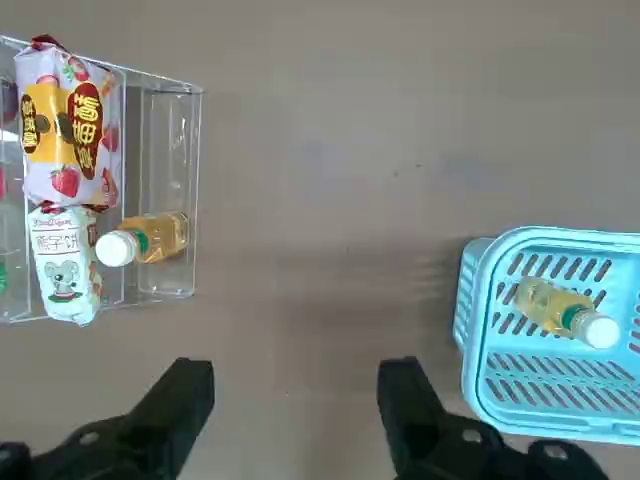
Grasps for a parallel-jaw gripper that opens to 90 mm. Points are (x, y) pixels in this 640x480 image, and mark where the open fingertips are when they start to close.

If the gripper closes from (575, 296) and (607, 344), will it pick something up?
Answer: Yes

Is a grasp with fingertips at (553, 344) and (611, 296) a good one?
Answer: Yes

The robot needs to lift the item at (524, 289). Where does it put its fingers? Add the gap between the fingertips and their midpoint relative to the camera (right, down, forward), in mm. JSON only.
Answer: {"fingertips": [[567, 343], [596, 300]], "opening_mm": 61, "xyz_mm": [310, 94, 459]}

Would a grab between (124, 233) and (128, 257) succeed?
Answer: No

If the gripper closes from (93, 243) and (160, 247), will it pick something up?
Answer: Yes

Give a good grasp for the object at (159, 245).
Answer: [[129, 277], [131, 213]]

